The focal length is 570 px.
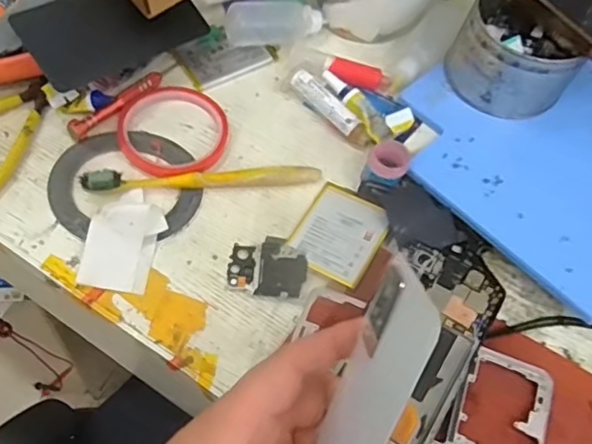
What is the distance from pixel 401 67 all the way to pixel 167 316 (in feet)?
0.982

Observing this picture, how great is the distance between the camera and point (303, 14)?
1.773ft

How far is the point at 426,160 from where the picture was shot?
1.563ft

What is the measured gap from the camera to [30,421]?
46.3 centimetres

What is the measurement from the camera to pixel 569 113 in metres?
0.526

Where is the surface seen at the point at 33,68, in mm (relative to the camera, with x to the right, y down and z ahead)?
(-212, -124, 449)

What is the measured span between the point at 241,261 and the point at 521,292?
0.684 ft

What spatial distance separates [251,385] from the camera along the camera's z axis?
0.818 feet

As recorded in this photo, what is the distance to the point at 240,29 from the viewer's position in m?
0.531

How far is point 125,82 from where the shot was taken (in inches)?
19.73

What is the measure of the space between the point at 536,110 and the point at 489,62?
0.211 ft

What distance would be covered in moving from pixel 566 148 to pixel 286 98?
226 mm

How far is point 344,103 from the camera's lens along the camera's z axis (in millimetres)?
515

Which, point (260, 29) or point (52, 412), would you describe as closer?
point (52, 412)

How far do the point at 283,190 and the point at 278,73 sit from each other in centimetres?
12.5

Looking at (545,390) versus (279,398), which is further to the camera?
(545,390)

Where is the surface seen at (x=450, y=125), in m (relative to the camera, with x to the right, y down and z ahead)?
(0.119, -0.075, 0.502)

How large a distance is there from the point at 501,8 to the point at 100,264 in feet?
1.291

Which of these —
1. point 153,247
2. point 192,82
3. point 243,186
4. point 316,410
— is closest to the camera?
point 316,410

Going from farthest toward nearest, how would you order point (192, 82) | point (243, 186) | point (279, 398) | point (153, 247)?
point (192, 82) > point (243, 186) > point (153, 247) > point (279, 398)

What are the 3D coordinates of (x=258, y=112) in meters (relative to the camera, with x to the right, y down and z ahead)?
(-0.036, -0.094, 0.514)

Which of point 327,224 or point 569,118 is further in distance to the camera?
point 569,118

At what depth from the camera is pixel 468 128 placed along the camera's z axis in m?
0.502
